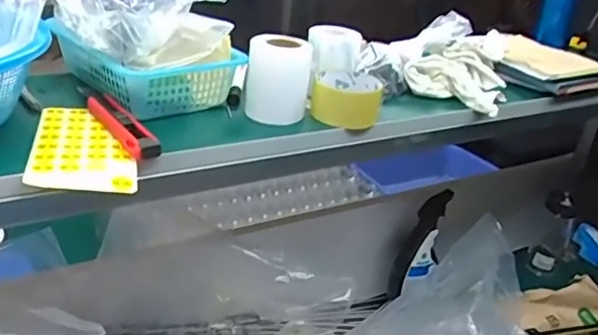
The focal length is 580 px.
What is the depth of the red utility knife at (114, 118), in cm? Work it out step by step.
Edge pixels: (77, 86), (156, 157)
True span across the line of sight ≈ 10.9 cm
Span in the image = sqrt((156 - 77)^2 + (157 - 86)^2) = 106 px
Depth = focal length * true span / span in the image = 580 * 10.9 / 106 = 59.6 cm
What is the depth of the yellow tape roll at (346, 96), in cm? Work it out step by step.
Edge pixels: (309, 100), (382, 100)
True span across the line of sight ≈ 8.8 cm
Span in the image = 382 - 309 = 73 px
Depth = focal length * true span / span in the image = 580 * 8.8 / 73 = 69.9 cm
